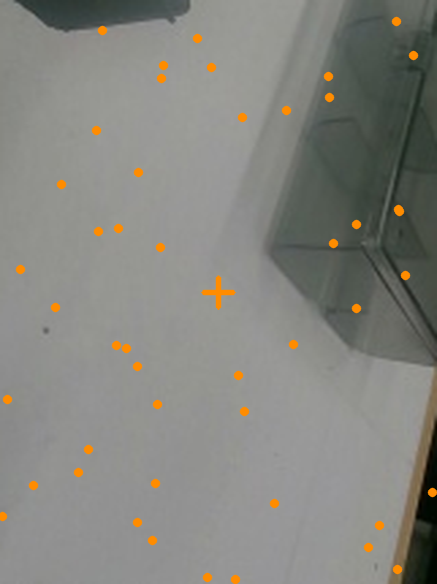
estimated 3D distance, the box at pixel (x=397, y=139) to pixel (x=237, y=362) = 10.6 centimetres
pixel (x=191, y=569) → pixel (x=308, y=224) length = 13.8 centimetres
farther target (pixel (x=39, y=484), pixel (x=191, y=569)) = Pixel (x=191, y=569)
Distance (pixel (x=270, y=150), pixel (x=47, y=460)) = 14.7 centimetres
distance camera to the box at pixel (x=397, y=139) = 22.9 centimetres
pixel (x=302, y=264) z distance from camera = 24.5 centimetres
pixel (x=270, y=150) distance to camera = 24.0 centimetres
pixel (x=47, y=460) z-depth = 16.1 centimetres
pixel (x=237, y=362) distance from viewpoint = 23.4 centimetres
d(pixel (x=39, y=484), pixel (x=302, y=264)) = 13.5 centimetres
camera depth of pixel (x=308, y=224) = 23.8 centimetres
